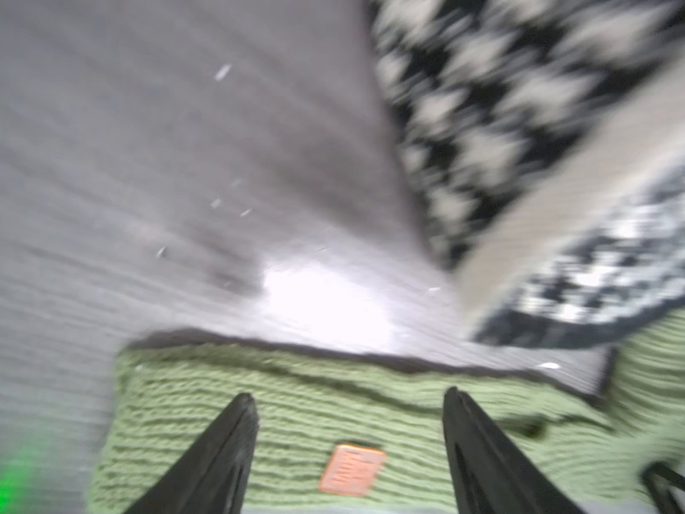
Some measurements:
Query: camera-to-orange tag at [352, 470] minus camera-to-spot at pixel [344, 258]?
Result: Looks like 43 millimeters.
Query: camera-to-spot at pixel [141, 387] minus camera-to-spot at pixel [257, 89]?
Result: Looks like 29 millimeters.
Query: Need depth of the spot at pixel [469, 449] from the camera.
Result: Roughly 79 millimeters from the viewpoint.
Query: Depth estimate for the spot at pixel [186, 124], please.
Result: Its depth is about 96 millimeters.
